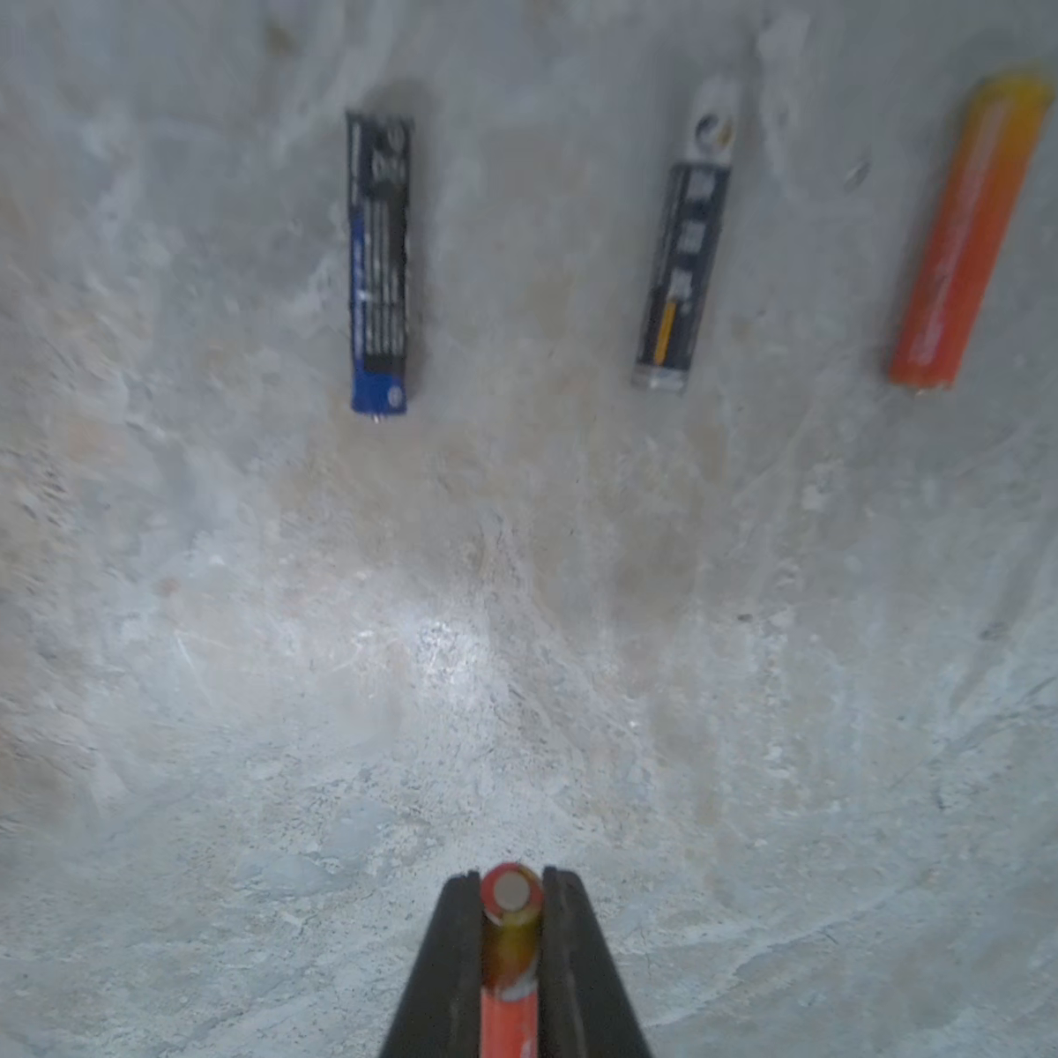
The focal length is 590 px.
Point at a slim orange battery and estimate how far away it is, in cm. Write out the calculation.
Pixel: (1012, 100)
Edges: (937, 218), (1002, 241)
Size in the image = sqrt((1002 - 937)^2 + (241 - 218)^2) = 69 px
Real size: about 1.1 cm
Depth = focal length * real size / size in the image = 590 * 1.1 / 69 = 9.4 cm
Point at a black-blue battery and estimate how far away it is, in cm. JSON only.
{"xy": [377, 137], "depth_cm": 9.4}
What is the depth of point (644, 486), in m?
0.122
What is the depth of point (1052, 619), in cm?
13.4
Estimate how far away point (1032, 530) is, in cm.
12.7
